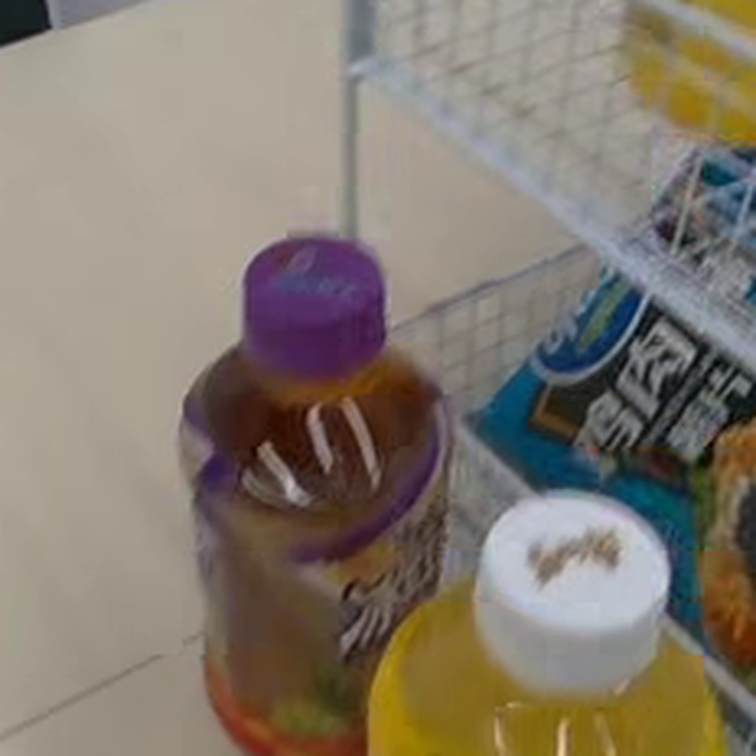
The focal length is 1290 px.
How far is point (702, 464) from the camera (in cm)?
32.6
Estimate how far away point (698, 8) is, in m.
0.273
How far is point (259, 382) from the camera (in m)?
0.284
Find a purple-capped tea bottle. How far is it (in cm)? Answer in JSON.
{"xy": [314, 509], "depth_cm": 27.7}
